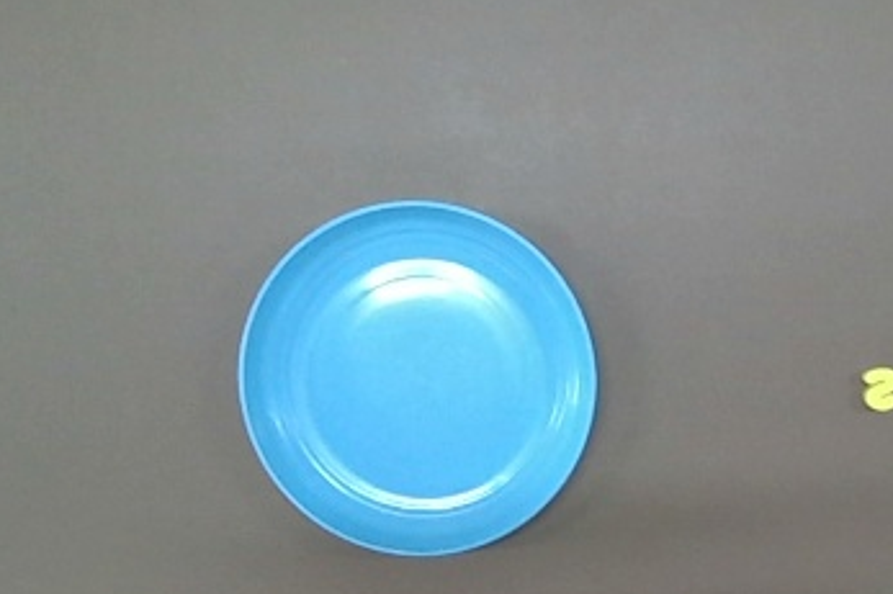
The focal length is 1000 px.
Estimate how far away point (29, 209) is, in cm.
55.9
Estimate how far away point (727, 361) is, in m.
0.577
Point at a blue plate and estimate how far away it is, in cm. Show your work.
Position in the image: (415, 345)
Edges: (240, 378), (595, 378)
Apparent size = 595 − 240 = 355 px
True size ≈ 19.7 cm
Distance from the camera = focal length × true size / apparent size = 1000 × 19.7 / 355 = 55.5 cm
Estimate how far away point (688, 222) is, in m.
0.566
